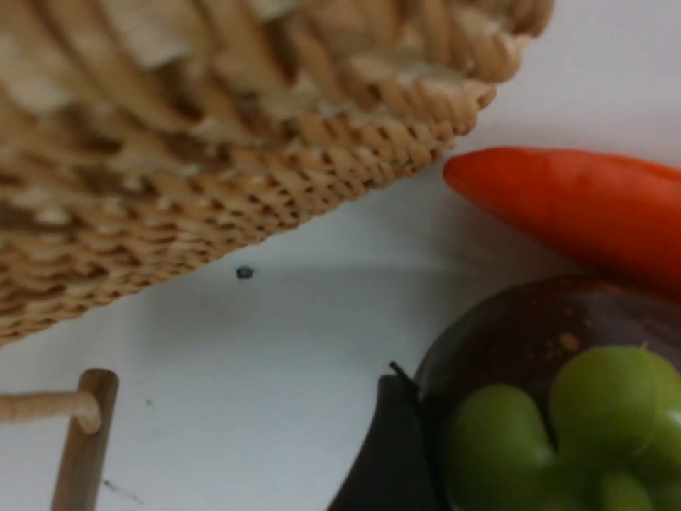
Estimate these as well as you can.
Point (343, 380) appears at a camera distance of 14.5 cm.
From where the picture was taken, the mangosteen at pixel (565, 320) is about 9.8 cm away.
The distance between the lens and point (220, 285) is 14.7 cm.
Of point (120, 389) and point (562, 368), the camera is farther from point (120, 389).
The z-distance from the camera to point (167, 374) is 14.7 cm.
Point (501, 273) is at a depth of 14.3 cm.
